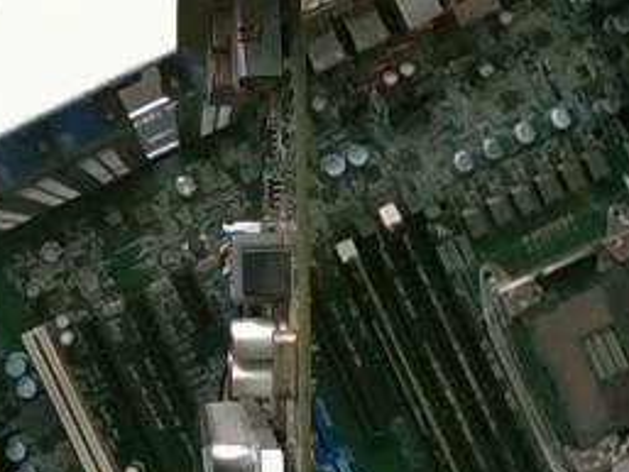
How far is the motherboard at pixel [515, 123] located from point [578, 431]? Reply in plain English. My estimate is 12.3 cm.
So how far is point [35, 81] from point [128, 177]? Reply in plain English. They're about 15.0 cm apart.
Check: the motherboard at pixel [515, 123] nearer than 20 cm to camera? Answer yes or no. No
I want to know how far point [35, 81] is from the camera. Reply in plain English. Looks like 22.3 cm.
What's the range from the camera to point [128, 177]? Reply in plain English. It's about 37.2 cm away.
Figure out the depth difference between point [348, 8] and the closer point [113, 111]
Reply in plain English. Roughly 9.9 cm.
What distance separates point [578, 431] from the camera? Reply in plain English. Maybe 38.9 cm.
